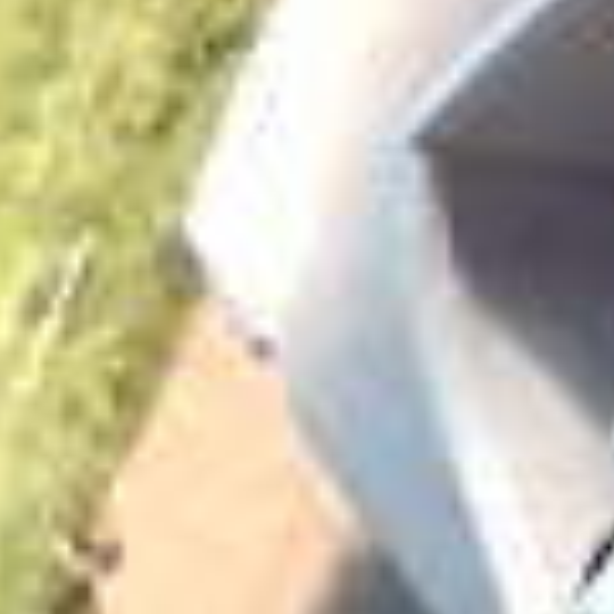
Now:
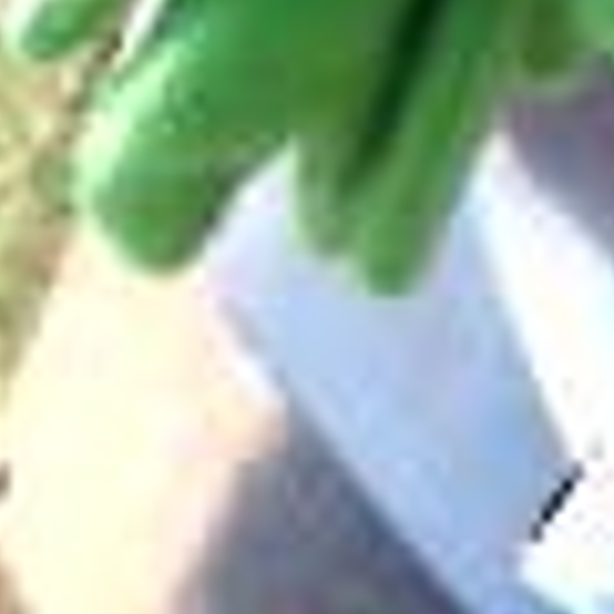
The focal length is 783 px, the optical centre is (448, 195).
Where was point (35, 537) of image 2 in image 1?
[142, 612]
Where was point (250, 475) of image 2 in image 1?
[353, 566]
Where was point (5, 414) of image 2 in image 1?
[120, 491]
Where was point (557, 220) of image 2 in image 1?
[509, 366]
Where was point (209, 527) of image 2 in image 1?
out of view
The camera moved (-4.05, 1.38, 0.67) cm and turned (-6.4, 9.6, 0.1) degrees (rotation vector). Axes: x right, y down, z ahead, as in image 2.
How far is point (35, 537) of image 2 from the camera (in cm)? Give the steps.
In image 1: (142, 612)
Lens distortion: too large to triangulate
Depth by eye ~ 158.6 cm
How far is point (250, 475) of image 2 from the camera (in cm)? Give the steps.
In image 1: (353, 566)
Lens distortion: too large to triangulate
Depth by eye ~ 120.4 cm
